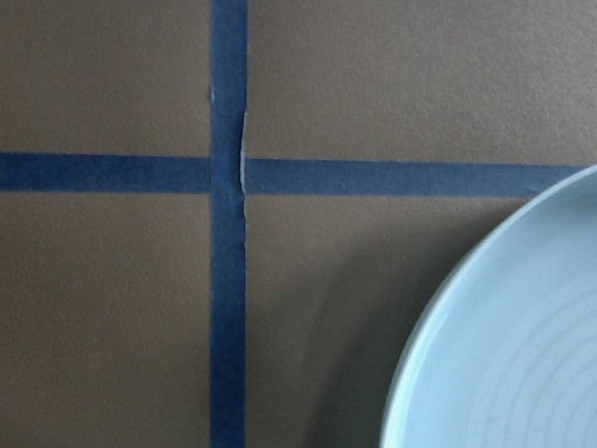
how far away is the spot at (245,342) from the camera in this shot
172 mm
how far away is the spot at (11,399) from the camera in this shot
159 mm
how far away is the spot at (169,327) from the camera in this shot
168 mm
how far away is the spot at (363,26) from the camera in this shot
178 mm
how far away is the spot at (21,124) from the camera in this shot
159 mm
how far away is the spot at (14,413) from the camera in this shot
159 mm
